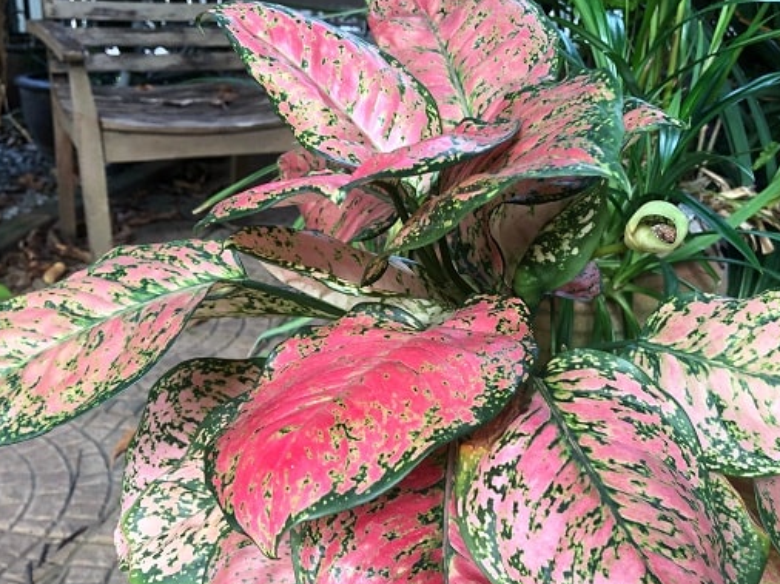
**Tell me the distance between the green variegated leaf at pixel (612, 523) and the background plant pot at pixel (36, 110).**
245 cm

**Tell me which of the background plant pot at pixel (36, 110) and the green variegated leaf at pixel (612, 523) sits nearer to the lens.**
The green variegated leaf

